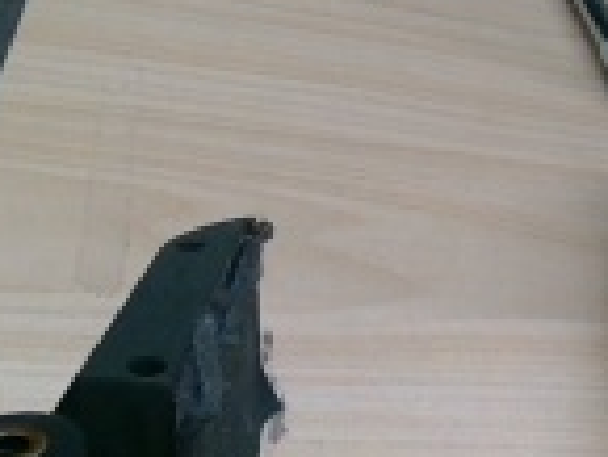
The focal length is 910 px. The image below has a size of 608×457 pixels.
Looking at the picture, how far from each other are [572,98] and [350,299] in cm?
12.4

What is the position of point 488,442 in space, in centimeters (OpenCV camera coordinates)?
(3.7, 4.2, 17.8)

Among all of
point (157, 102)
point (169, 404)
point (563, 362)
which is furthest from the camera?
point (157, 102)

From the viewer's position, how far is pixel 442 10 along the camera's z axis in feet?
1.026

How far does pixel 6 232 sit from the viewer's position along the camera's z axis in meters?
0.201

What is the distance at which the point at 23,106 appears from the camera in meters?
0.235

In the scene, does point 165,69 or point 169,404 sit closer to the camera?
point 169,404

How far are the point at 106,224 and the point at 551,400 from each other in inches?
4.12

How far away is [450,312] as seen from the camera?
0.203m

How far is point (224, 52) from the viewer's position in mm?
269

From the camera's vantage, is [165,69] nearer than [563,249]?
No

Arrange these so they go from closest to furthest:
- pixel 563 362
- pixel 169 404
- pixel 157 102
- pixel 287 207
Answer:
1. pixel 169 404
2. pixel 563 362
3. pixel 287 207
4. pixel 157 102

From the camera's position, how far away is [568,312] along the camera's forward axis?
209 millimetres

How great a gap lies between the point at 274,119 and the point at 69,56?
59 mm

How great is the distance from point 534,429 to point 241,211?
84 mm

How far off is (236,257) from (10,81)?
0.165m

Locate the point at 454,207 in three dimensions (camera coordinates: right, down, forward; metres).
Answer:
(0.039, -0.005, 0.231)

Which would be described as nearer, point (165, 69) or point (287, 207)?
point (287, 207)

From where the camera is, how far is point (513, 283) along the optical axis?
0.702 feet

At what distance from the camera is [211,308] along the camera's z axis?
3.44 inches

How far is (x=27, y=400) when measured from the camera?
6.68 inches

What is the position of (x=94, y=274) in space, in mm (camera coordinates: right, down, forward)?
(-43, 10, 195)

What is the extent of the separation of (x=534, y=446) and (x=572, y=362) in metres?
0.027
